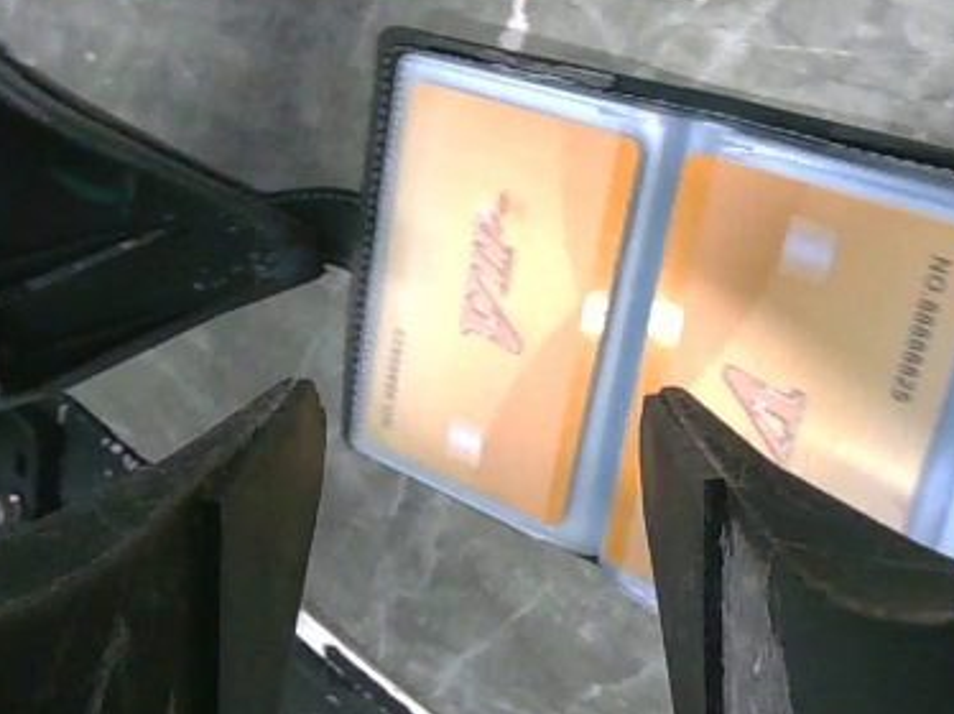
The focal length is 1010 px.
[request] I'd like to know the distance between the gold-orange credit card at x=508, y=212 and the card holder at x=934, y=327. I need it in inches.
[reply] 3.4 inches
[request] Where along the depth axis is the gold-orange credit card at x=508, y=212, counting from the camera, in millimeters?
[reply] 208 millimeters
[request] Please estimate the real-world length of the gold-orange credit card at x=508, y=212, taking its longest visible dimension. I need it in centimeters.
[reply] 8.7 centimeters
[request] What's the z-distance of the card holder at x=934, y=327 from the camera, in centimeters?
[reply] 15.9 centimeters
